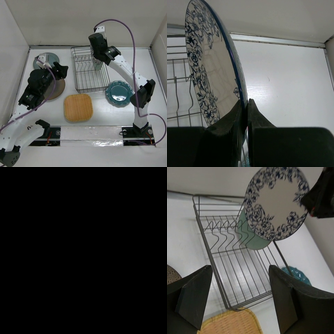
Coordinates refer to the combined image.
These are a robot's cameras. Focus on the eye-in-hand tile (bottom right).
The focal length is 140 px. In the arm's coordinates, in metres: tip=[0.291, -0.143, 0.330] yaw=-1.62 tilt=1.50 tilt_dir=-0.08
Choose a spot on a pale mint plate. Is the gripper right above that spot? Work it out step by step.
Pale mint plate: pixel (251, 238)
Where the gripper would land: (199, 315)
Gap right in the image ≈ 0.127 m
Gap up in the image ≈ 0.259 m
Image right, in the arm's axes = (cos(yaw), sin(yaw)) = (cos(-1.62), sin(-1.62)) = (-0.049, -0.999)
Image up, in the arm's axes = (-sin(yaw), cos(yaw)) = (0.999, -0.049)
Move = gap right * image right + gap up * image up = 0.127 * (-0.049, -0.999) + 0.259 * (0.999, -0.049) = (0.253, -0.140) m
Goal = tip + move = (0.291, -0.143) + (0.253, -0.140) = (0.544, -0.283) m
Distance to move = sqrt(0.253^2 + (-0.140)^2) = 0.289 m
Lined up (within 0.02 m)? 0.289 >= 0.02, so no
